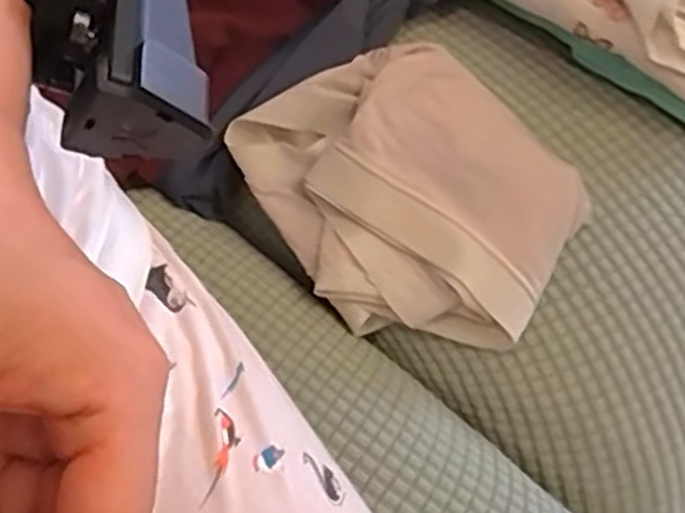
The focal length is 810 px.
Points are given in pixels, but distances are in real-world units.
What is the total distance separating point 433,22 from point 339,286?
6.54 inches

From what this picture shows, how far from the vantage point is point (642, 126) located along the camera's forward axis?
443mm

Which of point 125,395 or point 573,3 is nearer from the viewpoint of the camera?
point 125,395

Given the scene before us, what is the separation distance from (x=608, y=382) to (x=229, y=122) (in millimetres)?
229

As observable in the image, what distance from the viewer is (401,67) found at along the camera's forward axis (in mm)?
426

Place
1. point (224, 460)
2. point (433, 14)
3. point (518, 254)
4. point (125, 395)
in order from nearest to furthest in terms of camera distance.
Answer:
point (125, 395) → point (224, 460) → point (518, 254) → point (433, 14)

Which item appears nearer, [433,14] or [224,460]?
[224,460]

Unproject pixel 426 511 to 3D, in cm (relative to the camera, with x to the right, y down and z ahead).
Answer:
(3.6, 11.3, 36.9)

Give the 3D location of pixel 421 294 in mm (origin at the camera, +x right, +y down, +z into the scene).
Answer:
(38, 19, 407)

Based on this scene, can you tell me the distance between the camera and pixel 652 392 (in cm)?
41.1

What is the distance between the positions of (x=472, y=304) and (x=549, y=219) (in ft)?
0.186

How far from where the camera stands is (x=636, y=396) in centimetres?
41.0

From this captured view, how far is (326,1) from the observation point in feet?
1.390

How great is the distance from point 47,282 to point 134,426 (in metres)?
0.035

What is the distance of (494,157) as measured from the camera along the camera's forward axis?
0.409m

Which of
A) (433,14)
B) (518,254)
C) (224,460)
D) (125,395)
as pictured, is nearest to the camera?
(125,395)

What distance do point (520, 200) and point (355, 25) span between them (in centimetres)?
12.5

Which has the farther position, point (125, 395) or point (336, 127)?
point (336, 127)

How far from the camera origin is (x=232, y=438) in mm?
293

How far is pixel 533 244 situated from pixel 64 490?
11.40 inches

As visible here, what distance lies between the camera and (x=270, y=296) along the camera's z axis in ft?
1.397

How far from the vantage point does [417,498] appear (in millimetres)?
371

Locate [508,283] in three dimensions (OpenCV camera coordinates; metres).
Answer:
(0.077, 0.013, 0.398)
